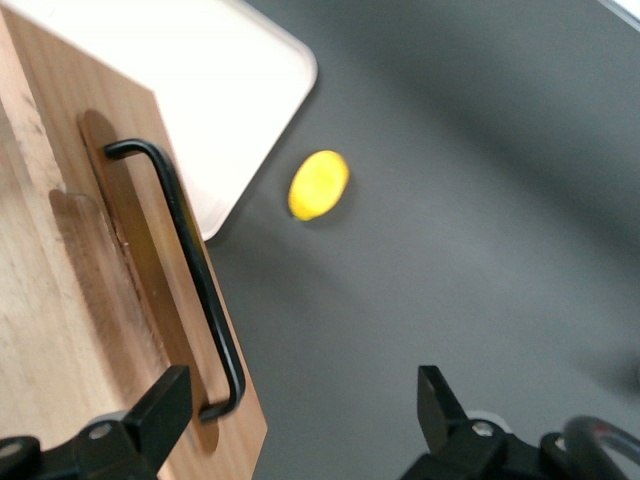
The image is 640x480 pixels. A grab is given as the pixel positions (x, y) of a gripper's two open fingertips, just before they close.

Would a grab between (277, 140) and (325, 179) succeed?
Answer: No

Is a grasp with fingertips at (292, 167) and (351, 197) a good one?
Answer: Yes

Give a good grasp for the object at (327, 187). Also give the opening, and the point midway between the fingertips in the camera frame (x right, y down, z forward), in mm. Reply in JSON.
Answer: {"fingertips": [[291, 171], [346, 202]], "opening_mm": 74, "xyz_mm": [-6, -63, 453]}

